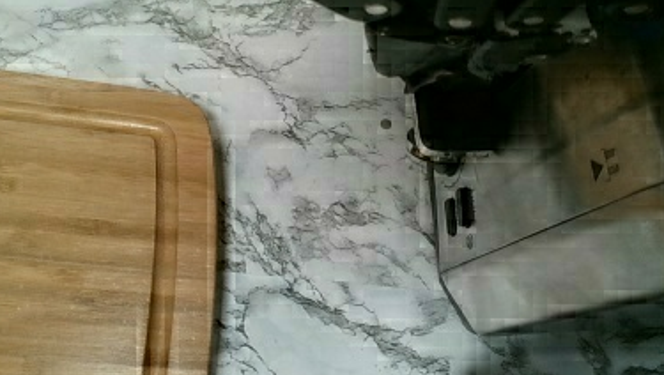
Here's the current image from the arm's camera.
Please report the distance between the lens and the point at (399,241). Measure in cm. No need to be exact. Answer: Approximately 27 centimetres.
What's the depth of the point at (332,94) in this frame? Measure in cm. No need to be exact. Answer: 29 centimetres from the camera.
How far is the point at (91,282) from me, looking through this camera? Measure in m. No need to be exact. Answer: Close to 0.23 metres.
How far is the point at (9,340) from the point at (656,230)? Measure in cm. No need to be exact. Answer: Approximately 23 centimetres.
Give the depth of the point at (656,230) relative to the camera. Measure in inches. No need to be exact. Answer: 5 inches, roughly.
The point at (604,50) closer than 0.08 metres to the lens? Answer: No.
